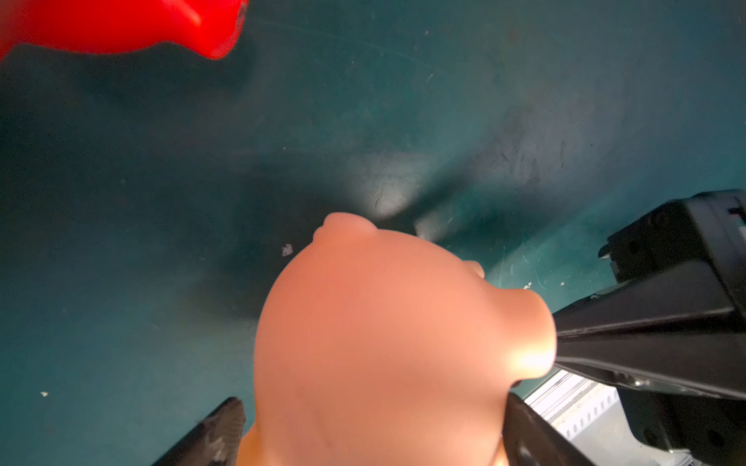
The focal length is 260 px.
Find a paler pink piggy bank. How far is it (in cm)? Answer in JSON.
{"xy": [394, 350], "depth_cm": 8.6}
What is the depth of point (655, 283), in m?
0.114
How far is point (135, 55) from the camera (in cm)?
9.9
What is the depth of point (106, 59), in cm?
9.7
